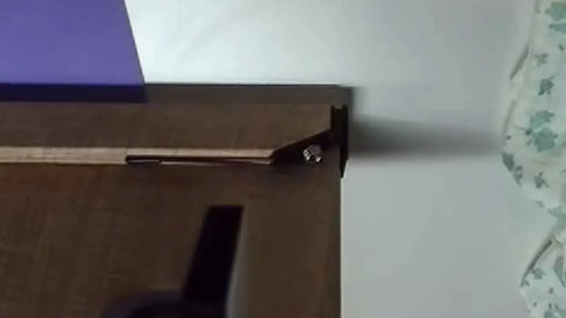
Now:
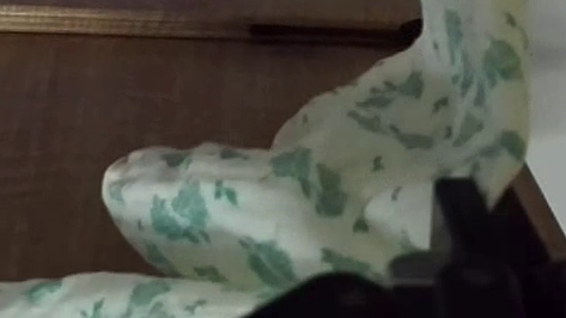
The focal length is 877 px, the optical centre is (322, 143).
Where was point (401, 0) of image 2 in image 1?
[282, 118]
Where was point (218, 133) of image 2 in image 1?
[63, 301]
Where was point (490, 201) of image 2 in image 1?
on the gripper
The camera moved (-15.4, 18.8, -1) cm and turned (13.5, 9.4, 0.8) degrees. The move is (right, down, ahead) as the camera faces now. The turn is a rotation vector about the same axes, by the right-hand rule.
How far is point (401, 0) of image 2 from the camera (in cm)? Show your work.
In image 1: (282, 118)
Lens distortion: small
Without the rotation = (282, 118) rotated by (-13.5, -9.4, -0.8) degrees = (133, 331)
Parallax in y = 331 − 0 = 331 px
Pixels from centre = 331 − 143 = 188 px
Depth = (focal length × move down − pixels from centre × move ahead) ÷ parallax = (877 × 18.8 − 188 × (-1)) ÷ 331 = (16487.6 − (-188)) ÷ 331 = 16675.6 ÷ 331 = 50.4 cm
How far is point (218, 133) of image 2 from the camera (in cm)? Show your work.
In image 1: (63, 301)
Lens distortion: small
Without the rotation = (63, 301) rotated by (-13.5, -9.4, -0.8) degrees = (-128, 554)
Parallax in y = 554 − 133 = 421 px
Pixels from centre = 554 − 143 = 411 px
Depth = (focal length × move down − pixels from centre × move ahead) ÷ parallax = (877 × 18.8 − 411 × (-1)) ÷ 421 = (16487.6 − (-411)) ÷ 421 = 16898.6 ÷ 421 = 40.1 cm
